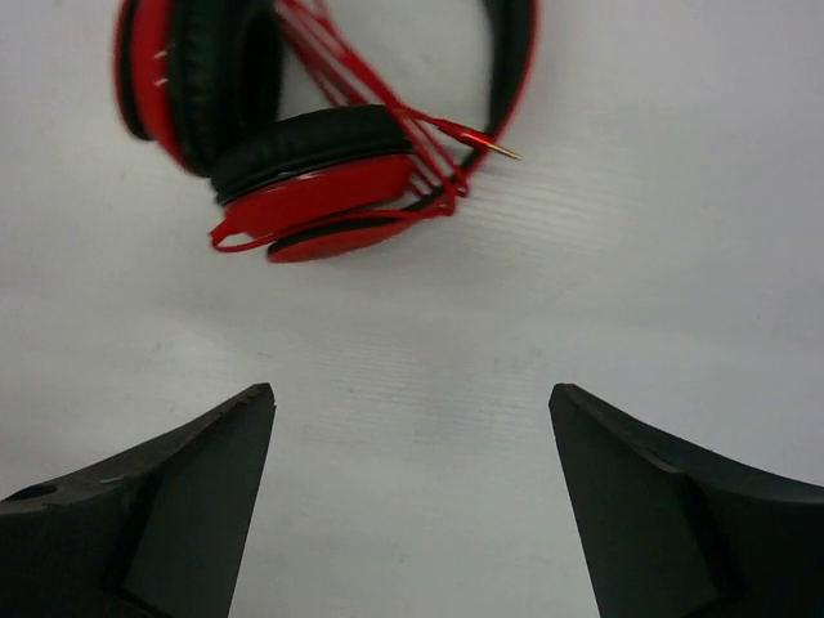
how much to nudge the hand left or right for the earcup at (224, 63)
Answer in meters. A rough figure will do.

It comes to 0.07 m left.

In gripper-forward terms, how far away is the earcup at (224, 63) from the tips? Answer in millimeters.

108 mm forward.

